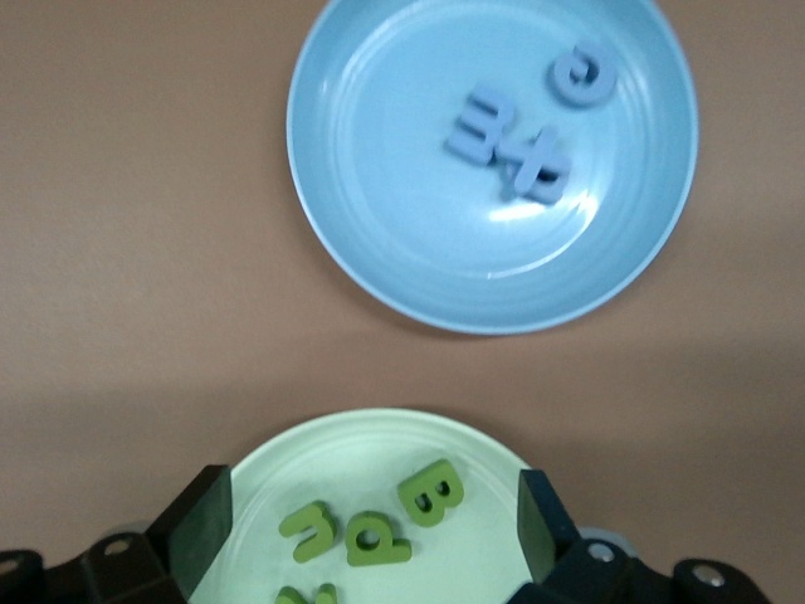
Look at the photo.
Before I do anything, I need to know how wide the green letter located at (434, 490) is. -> About 31 millimeters.
